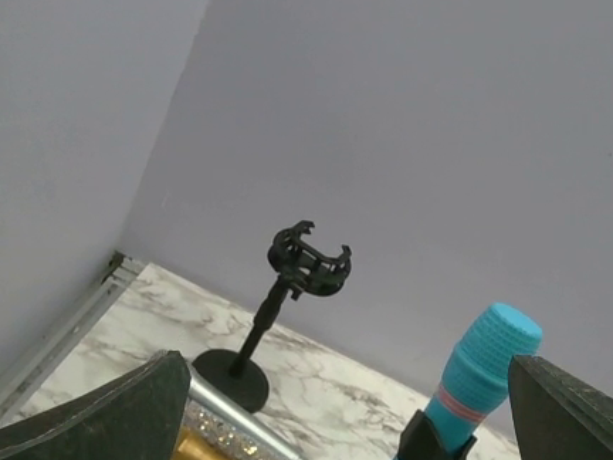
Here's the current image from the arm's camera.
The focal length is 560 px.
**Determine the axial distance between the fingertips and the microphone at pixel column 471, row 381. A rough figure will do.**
Still 9 cm.

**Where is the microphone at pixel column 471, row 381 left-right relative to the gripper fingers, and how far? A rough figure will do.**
Something like 6 cm to the right.

